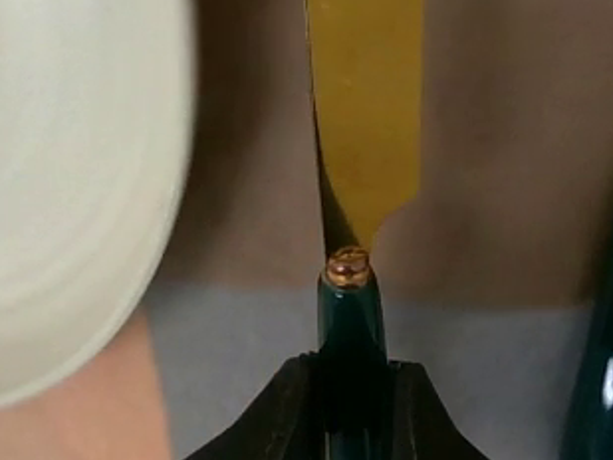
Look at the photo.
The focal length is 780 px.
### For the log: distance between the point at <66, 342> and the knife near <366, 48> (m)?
0.101 m

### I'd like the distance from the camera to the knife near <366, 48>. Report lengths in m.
0.104 m

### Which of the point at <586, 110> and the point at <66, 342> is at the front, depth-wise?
the point at <586, 110>

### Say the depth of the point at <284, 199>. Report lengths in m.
0.159 m

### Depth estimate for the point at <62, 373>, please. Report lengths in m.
0.170 m

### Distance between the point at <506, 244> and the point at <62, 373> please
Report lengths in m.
0.097 m

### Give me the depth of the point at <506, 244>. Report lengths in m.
0.149 m

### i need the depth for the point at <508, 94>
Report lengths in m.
0.136 m

